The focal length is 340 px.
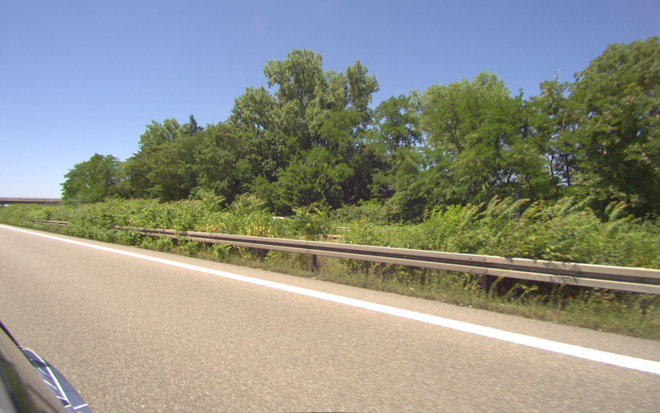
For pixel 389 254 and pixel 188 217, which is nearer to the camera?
pixel 389 254

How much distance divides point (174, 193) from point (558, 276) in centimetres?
6806

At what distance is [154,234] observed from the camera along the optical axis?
13649mm

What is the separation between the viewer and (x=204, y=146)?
64927 mm

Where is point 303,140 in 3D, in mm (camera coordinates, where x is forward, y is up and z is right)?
(53286, 9732, -3280)

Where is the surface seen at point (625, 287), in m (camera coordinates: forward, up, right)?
(4.44, -1.04, 3.90)

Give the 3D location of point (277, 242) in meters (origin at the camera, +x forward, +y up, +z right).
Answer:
(8.73, -0.92, -1.19)

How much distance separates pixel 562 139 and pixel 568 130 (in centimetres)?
83

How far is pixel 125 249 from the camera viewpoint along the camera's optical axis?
13.2 metres

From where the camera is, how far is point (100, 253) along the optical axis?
39.1 feet

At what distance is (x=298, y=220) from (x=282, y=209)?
3508cm

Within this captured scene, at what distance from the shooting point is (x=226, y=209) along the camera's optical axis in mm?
14071

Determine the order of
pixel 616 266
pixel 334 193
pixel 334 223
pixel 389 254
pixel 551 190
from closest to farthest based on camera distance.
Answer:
pixel 616 266 < pixel 389 254 < pixel 334 223 < pixel 551 190 < pixel 334 193

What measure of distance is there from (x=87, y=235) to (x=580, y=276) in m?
20.6

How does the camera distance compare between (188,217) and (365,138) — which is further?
(365,138)

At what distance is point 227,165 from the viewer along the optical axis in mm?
59546

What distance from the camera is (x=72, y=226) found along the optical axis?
20.7 meters

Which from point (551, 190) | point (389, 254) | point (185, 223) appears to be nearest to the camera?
point (389, 254)

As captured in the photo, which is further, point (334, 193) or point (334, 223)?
point (334, 193)

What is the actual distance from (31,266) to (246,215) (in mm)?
6003

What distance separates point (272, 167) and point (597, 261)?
47.8 m

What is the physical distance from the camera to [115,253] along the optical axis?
12025 millimetres

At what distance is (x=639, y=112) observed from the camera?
2280 centimetres
